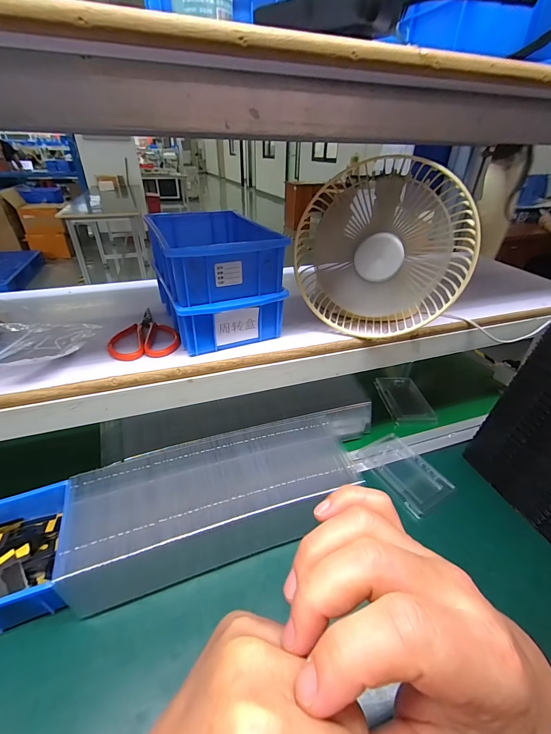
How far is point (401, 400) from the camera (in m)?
0.650
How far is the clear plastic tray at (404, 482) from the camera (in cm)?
52.3
